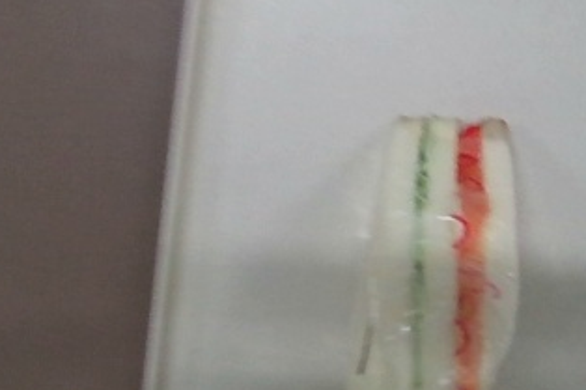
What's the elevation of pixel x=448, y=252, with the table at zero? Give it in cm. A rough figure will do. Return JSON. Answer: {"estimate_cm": 6}
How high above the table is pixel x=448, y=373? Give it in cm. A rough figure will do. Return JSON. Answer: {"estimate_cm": 8}
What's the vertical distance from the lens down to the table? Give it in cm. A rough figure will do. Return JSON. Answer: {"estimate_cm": 31}
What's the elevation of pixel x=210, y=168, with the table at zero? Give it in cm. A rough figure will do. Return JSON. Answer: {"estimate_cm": 0}
